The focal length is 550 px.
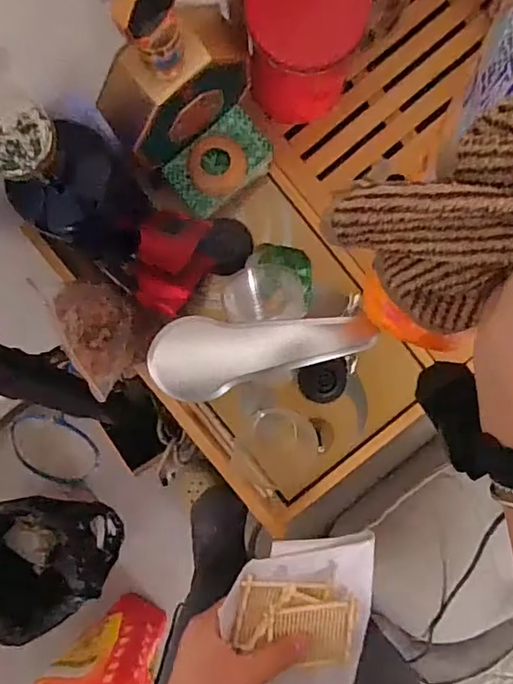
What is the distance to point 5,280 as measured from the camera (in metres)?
0.55

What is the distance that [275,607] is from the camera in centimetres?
36.6

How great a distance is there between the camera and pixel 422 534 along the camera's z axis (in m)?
0.64

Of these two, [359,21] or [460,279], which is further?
[359,21]

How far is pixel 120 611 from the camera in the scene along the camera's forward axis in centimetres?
117.2

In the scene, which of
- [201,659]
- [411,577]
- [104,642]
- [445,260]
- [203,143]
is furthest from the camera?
[104,642]

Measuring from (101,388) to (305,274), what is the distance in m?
0.22

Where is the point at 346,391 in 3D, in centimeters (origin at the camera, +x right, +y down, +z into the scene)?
(9.3, 5.1, 57.0)

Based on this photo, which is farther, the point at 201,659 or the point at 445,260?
the point at 201,659

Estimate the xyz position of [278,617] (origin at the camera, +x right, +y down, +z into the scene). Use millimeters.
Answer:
(15, 187, 366)

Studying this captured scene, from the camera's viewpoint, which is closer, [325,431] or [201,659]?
[201,659]

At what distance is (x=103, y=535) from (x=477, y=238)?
1041 millimetres

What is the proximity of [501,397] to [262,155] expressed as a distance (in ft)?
1.18

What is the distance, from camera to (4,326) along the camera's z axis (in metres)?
0.55

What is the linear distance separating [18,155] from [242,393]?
29.9 cm

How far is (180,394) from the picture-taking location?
37.5cm

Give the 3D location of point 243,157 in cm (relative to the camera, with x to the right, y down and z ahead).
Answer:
(-1.2, -17.4, 53.5)

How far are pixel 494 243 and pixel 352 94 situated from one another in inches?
15.79

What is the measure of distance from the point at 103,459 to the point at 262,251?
786mm

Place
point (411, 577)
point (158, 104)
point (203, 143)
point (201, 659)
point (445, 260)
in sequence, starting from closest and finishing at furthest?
point (445, 260) < point (201, 659) < point (158, 104) < point (203, 143) < point (411, 577)

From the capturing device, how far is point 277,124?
1.876ft

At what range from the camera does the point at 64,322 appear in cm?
47.3

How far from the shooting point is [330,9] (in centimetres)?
46.6
